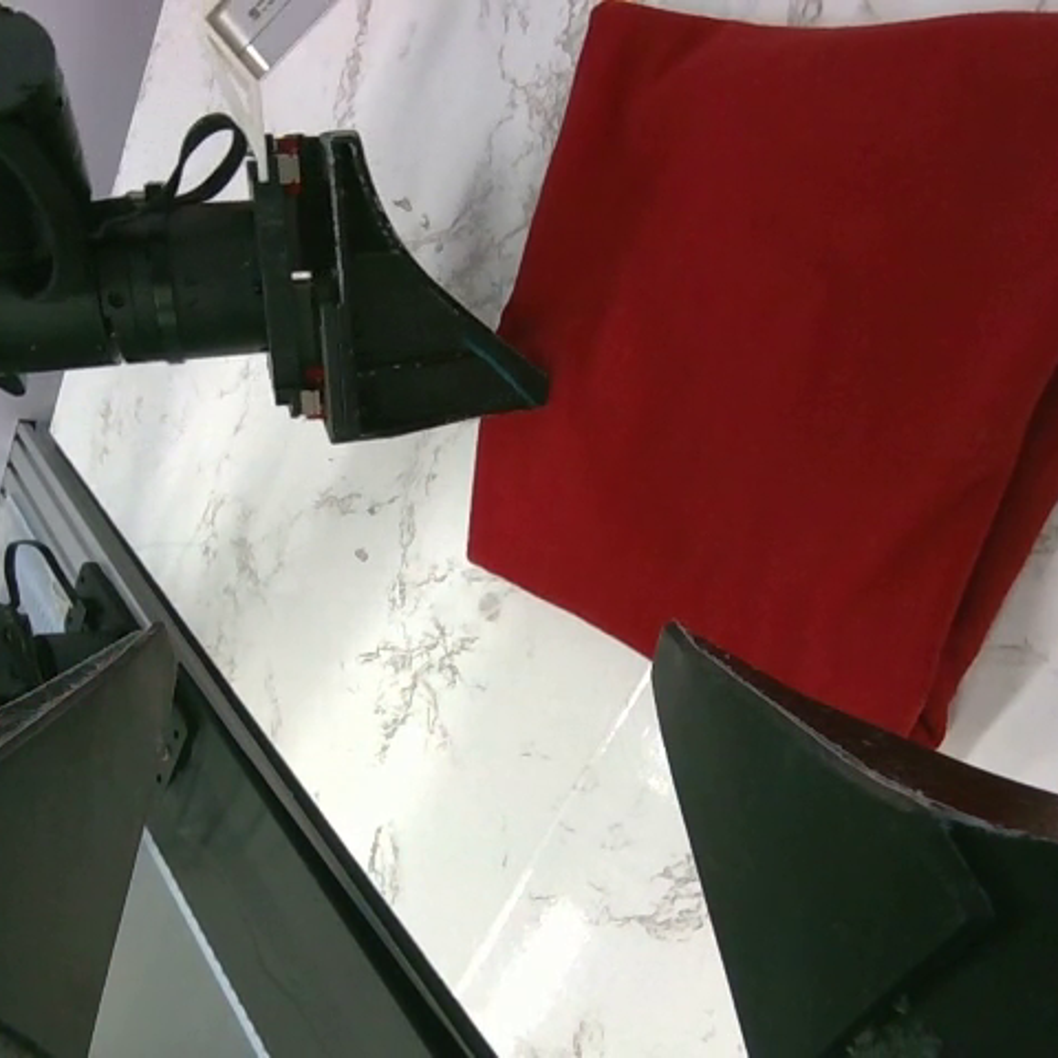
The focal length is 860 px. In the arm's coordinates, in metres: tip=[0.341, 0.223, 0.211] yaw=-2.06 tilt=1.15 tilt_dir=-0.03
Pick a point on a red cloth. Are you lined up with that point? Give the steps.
Red cloth: at (818, 303)
Where the gripper would land if lowered straight down: (797, 629)
Error right in the image ≈ 0.012 m
Error up in the image ≈ 0.105 m
Image right, in the arm's axes = (cos(yaw), sin(yaw)) = (cos(-2.06), sin(-2.06)) = (-0.470, -0.883)
Image up, in the arm's axes = (-sin(yaw), cos(yaw)) = (0.883, -0.470)
Move = error right * image right + error up * image up = 0.012 * (-0.470, -0.883) + 0.105 * (0.883, -0.470) = (0.087, -0.060) m
New position = tip + move = (0.341, 0.223) + (0.087, -0.060) = (0.428, 0.163) m
Distance to move = sqrt(0.087^2 + (-0.060)^2) = 0.106 m
Lined up (within 0.02 m)? 0.106 >= 0.02, so no
